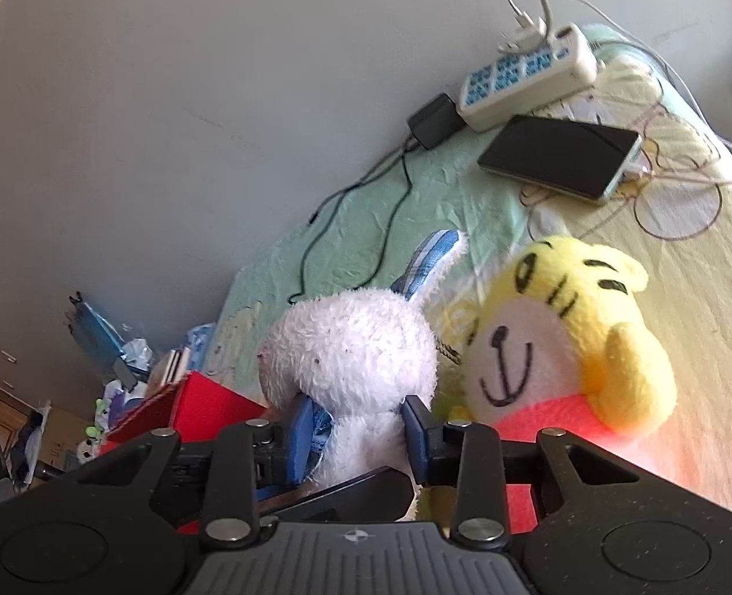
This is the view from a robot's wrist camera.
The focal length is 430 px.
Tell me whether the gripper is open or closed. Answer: Open, around a plush toy
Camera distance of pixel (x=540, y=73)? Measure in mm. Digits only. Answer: 376
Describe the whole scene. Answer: A black gripper reaches toward two plush toys, a fuzzy white one with a blue plaid ear and a yellow one with a red body, on a patterned cloth surface. Behind them are a dark-screened phone, a power strip and some cables beside a plain grey wall. A red box and assorted clutter are off to the left.
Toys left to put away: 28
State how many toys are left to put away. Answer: There are 28 toys left to put away.
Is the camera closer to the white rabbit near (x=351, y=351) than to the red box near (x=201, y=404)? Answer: Yep
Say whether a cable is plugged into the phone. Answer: Yes, a pale cable is plugged into the end of the phone.
